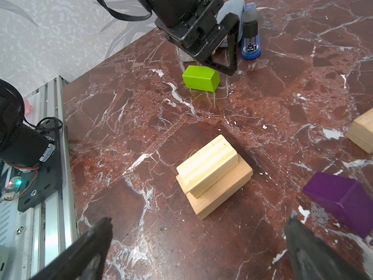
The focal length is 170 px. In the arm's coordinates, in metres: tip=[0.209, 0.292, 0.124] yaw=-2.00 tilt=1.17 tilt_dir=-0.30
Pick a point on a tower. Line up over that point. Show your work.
Tower: pixel (212, 174)
Spot straight below the gripper: (226, 250)
Error right in the picture ≈ 0.000 m
Error up in the picture ≈ 0.055 m
Picture right, in the arm's axes = (cos(yaw), sin(yaw)) = (cos(-2.00), sin(-2.00)) = (-0.416, -0.909)
Picture up, in the arm's axes = (-sin(yaw), cos(yaw)) = (0.909, -0.416)
Move = error right × picture right + error up × picture up = 0.000 × (-0.416, -0.909) + 0.055 × (0.909, -0.416) = (0.050, -0.023) m
New position = tip + move = (0.209, 0.292) + (0.050, -0.023) = (0.259, 0.269) m
Length of the move = √(0.050² + (-0.023)²) = 0.055 m
Lined up to begin with (within 0.02 m)? 0.055 ≥ 0.02, so no
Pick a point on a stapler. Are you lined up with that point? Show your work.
Stapler: pixel (250, 38)
Spot straight below the gripper: (226, 250)
Error right in the picture ≈ 0.083 m
Error up in the picture ≈ 0.293 m
Picture right, in the arm's axes = (cos(yaw), sin(yaw)) = (cos(-2.00), sin(-2.00)) = (-0.416, -0.909)
Picture up, in the arm's axes = (-sin(yaw), cos(yaw)) = (0.909, -0.416)
Move = error right × picture right + error up × picture up = 0.083 × (-0.416, -0.909) + 0.293 × (0.909, -0.416) = (0.232, -0.197) m
New position = tip + move = (0.209, 0.292) + (0.232, -0.197) = (0.441, 0.095) m
Length of the move = √(0.232² + (-0.197)²) = 0.304 m
Lined up (within 0.02 m)? 0.304 ≥ 0.02, so no
